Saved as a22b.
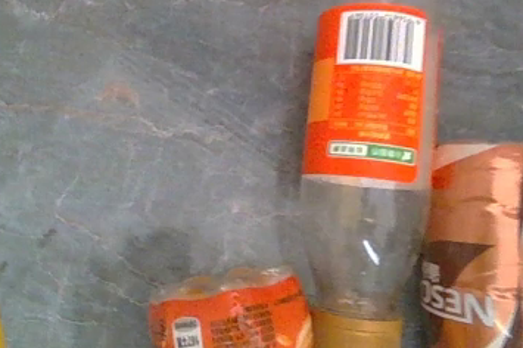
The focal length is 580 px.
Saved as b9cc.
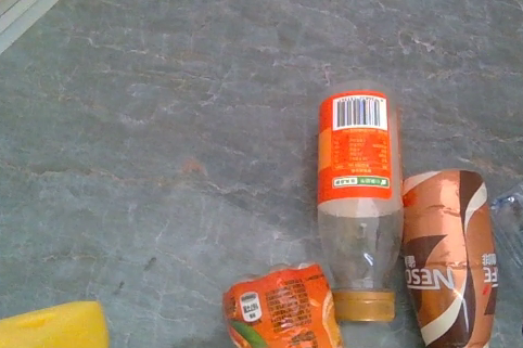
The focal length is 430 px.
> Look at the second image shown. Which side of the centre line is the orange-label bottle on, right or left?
Right.
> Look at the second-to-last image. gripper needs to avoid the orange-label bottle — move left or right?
Left.
